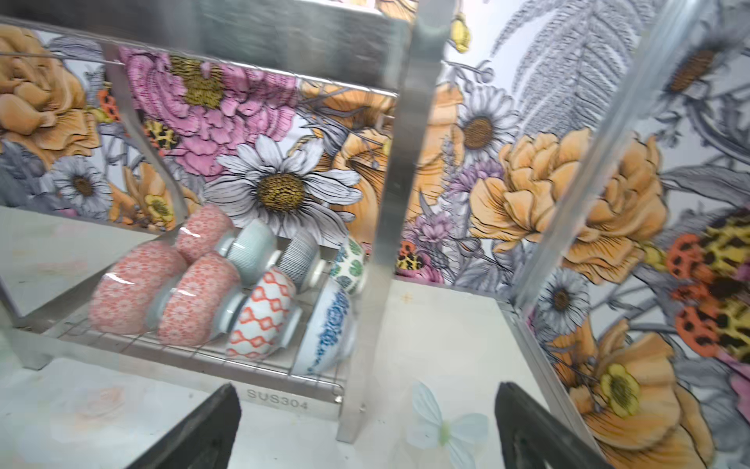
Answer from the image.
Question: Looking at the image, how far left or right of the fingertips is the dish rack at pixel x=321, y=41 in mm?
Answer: 22 mm to the left

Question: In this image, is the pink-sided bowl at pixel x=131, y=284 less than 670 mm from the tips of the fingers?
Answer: Yes

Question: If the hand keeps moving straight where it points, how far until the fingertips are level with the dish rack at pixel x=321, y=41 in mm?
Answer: 104 mm

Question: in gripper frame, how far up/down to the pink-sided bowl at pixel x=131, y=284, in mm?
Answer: 75 mm down

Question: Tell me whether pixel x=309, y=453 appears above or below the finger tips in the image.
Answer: Below

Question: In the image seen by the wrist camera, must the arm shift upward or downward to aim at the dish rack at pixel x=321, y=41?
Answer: Up

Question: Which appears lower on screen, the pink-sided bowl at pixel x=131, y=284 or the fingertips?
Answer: The fingertips

